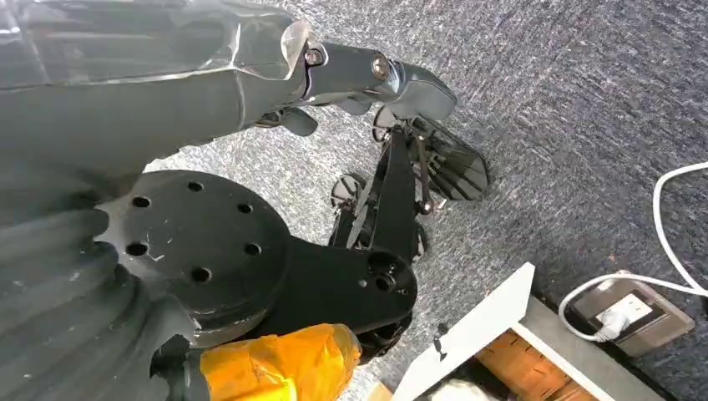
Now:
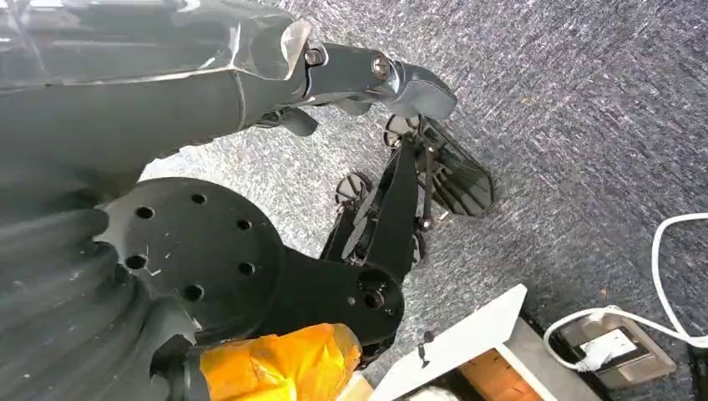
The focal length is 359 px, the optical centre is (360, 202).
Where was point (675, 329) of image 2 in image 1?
[688, 285]
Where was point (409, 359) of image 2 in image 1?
[426, 355]
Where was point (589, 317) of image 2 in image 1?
[600, 285]
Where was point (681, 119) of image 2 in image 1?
[662, 74]
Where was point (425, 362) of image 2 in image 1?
[442, 354]
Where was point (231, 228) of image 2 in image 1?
[232, 212]
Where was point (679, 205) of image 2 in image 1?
[673, 160]
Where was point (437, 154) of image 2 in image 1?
[428, 142]
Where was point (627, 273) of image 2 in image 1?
[632, 235]
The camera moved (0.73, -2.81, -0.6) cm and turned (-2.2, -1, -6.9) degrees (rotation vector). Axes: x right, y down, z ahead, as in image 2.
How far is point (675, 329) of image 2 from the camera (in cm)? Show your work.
Same point in image 1: (688, 285)
Lens distortion: small
Corrected for the turn = (688, 285) rotated by (2.2, 1, 6.9) degrees = (685, 311)
Parallax in y = 311 - 329 = -18 px
Pixels from centre = 311 - 202 = 109 px
Depth = (focal length * move down - pixels from centre * move ahead) / parallax = (359 * (-2.81) - 109 * (-0.6)) / (-18) = (-1008.79 - (-65.4)) / (-18) = -943.39 / (-18) = 52.4 cm
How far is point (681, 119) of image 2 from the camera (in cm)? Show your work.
Same point in image 1: (662, 74)
Lens distortion: small
Corrected for the turn = (662, 74) rotated by (2.2, 1, 6.9) degrees = (691, 95)
Parallax in y = 95 - 119 = -24 px
Pixels from centre = 95 - 202 = -107 px
Depth = (focal length * move down - pixels from centre * move ahead) / parallax = (359 * (-2.81) - (-107) * (-0.6)) / (-24) = (-1008.79 - 64.2) / (-24) = -1072.99 / (-24) = 44.7 cm
